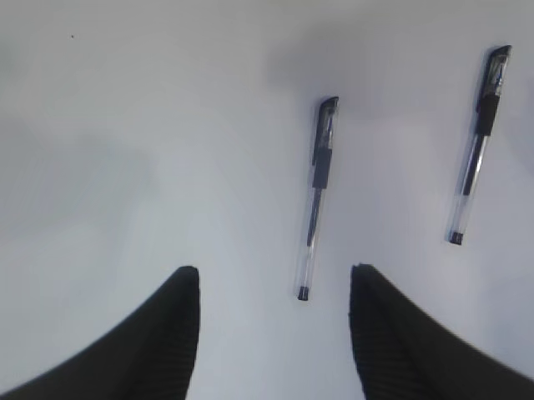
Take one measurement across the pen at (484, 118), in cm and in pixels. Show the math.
Actual size ≈ 14.6 cm
Edge pixels: (456, 243), (501, 47)
Size in pixels = √((501 − 456)² + (243 − 47)²) = 201 px
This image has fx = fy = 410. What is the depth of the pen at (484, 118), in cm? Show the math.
Distance from the camera = focal length × actual size ÷ size in pixels = 410 × 14.6 ÷ 201 = 29.8 cm
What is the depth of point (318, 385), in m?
0.303
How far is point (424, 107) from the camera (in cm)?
30.6
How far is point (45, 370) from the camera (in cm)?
29.9
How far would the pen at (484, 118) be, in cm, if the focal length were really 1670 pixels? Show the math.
Distance from the camera = focal length × actual size ÷ size in pixels = 1670 × 14.6 ÷ 201 = 121.3 cm
